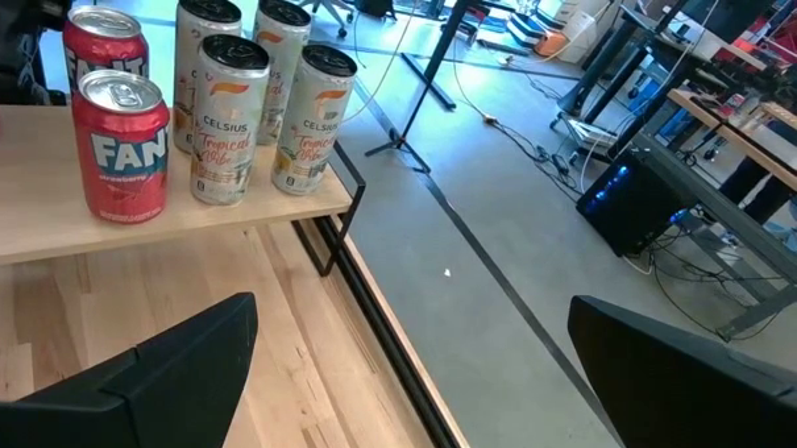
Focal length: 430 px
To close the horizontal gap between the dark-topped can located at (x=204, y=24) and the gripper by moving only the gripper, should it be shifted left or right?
left
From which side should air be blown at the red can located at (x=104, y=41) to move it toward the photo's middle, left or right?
left
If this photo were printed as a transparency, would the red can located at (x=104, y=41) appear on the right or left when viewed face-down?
right
